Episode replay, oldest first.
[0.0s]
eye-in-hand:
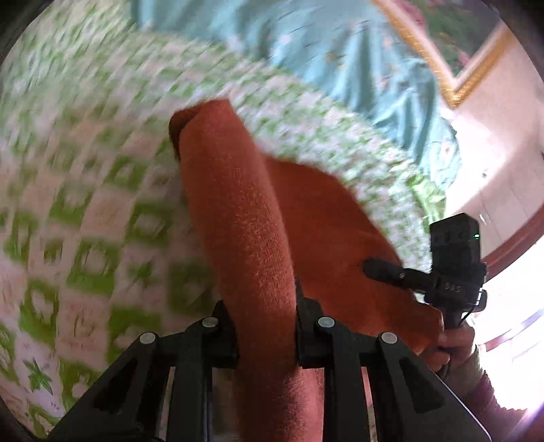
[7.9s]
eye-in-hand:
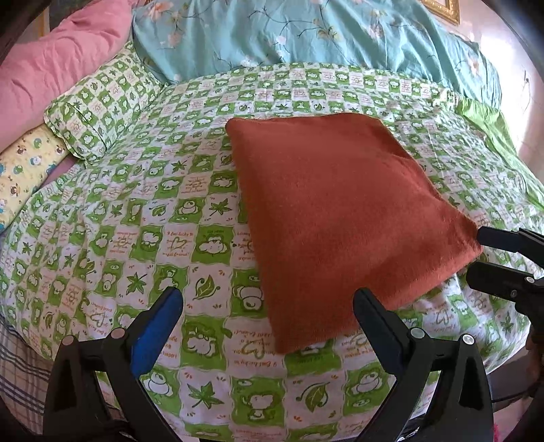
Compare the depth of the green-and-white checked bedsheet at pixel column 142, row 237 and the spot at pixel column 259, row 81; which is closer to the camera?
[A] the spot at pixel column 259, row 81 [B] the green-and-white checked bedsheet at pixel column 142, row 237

B

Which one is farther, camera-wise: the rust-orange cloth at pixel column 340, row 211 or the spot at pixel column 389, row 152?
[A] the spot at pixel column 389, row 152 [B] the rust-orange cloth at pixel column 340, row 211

A

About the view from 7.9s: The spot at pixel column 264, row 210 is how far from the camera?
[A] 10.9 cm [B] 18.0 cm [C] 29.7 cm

B

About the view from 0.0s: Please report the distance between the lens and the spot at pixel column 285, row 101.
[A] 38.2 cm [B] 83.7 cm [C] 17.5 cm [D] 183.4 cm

A

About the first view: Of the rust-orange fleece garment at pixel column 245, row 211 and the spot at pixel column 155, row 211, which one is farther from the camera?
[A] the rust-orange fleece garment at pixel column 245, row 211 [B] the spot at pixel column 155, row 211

B

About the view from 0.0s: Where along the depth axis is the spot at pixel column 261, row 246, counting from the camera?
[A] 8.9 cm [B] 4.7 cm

A

